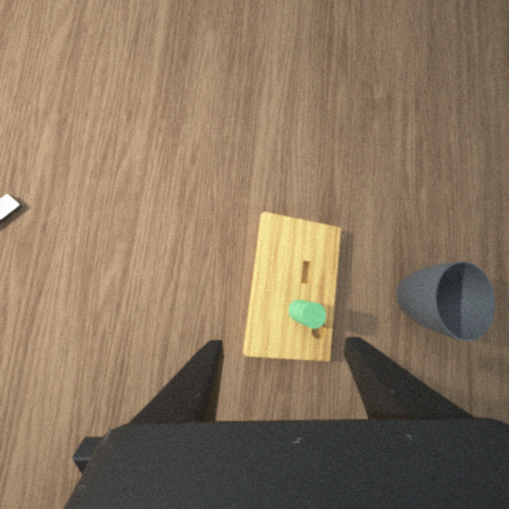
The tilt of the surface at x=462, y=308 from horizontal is 79 deg.
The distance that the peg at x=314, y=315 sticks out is 2.7 cm.
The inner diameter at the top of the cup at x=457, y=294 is 6.1 cm.
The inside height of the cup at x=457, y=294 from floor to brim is 4.2 cm.
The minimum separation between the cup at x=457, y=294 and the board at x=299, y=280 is 6.6 cm.
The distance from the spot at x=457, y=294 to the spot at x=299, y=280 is 15.7 cm.
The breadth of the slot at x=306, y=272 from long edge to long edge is 0.9 cm.
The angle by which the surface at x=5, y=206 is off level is 1 deg.
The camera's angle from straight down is 15 deg.
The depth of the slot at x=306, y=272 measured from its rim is 0.6 cm.
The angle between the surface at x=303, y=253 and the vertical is 90 deg.
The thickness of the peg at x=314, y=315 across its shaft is 1.8 cm.
